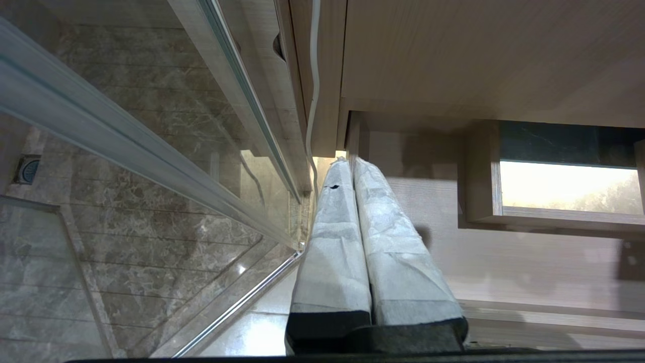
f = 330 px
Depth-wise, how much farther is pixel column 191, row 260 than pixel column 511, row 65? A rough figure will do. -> 43 cm
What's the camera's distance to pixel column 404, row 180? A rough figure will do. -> 66 cm
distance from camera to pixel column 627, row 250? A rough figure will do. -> 68 cm
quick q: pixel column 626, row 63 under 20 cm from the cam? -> no
